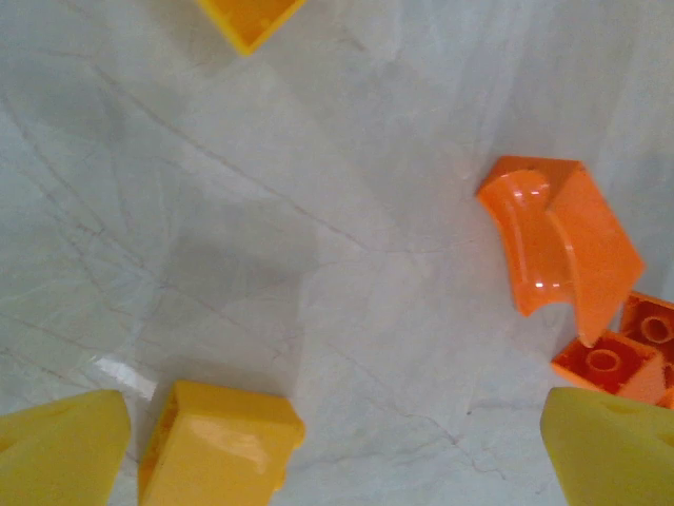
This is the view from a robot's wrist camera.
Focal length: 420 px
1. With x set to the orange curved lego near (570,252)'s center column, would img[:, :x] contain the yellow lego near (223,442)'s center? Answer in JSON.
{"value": "yes"}
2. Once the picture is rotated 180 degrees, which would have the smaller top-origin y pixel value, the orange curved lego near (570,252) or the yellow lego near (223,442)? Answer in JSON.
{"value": "the yellow lego"}
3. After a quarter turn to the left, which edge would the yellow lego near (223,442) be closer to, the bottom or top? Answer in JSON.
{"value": "bottom"}
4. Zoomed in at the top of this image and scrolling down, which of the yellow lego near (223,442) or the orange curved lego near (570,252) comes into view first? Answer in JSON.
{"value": "the orange curved lego"}
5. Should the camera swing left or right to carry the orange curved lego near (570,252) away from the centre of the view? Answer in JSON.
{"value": "left"}
